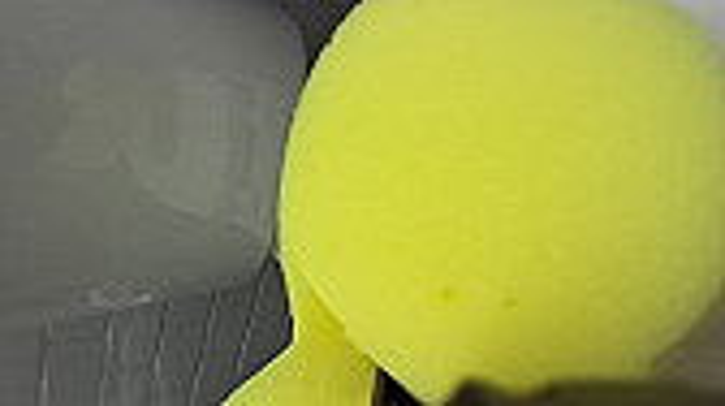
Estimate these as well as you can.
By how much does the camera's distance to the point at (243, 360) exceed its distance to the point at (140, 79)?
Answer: about 48.3 cm
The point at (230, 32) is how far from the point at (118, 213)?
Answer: about 20.7 cm
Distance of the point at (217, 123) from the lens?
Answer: about 38.1 cm
